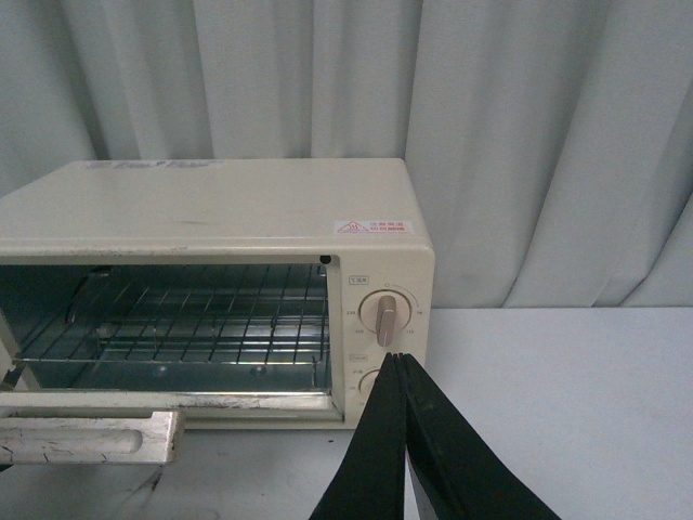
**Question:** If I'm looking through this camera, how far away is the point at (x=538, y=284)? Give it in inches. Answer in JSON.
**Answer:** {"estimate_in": 21.1}

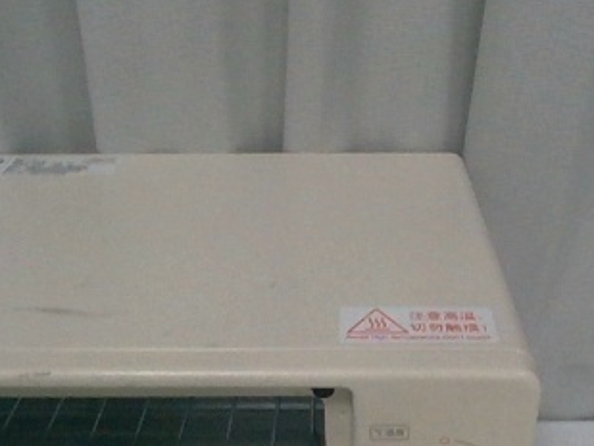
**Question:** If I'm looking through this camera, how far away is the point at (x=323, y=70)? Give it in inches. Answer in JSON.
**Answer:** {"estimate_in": 15.8}

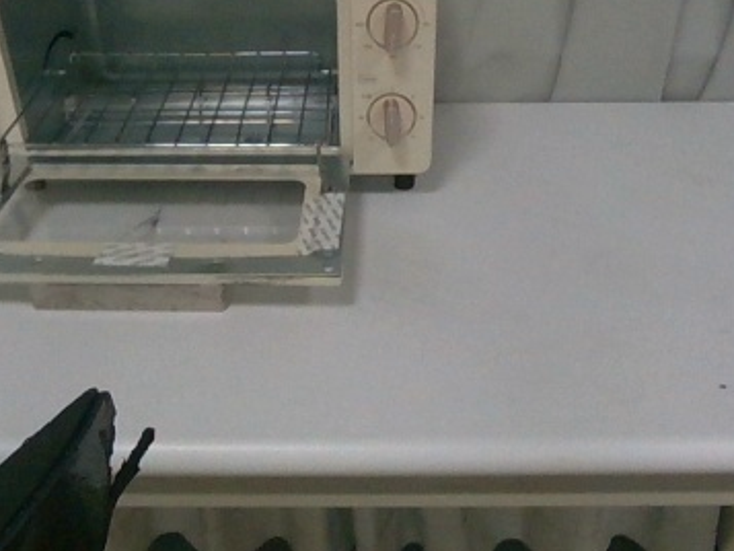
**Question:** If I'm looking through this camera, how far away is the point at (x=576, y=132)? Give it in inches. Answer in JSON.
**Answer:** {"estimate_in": 31.3}

